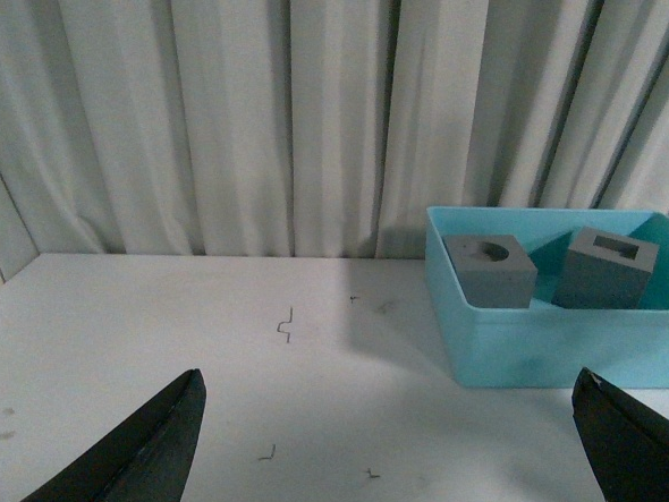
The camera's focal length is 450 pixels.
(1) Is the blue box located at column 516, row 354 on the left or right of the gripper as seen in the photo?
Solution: right
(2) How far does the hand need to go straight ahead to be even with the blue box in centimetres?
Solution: 25.5
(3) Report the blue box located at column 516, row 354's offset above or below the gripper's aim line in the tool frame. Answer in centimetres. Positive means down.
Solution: 20.5
